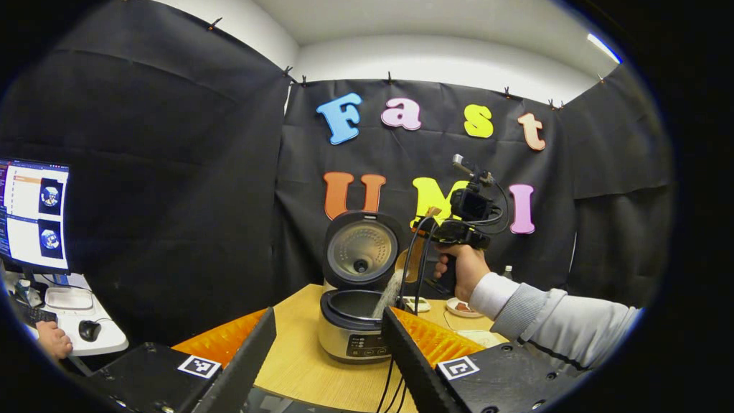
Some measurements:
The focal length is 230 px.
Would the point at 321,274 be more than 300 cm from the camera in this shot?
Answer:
No
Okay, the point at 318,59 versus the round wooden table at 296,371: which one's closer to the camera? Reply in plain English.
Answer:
Pretty sure it's the round wooden table at 296,371.
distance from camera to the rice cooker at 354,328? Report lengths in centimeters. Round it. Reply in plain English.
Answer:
Depth: 41 cm.
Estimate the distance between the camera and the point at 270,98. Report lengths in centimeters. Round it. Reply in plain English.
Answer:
I'd say 106 cm.
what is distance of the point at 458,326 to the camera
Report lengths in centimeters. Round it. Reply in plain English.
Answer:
Roughly 68 cm from the viewpoint.
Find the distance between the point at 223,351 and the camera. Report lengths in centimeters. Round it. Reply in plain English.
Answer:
The point at 223,351 sits about 7 cm away.
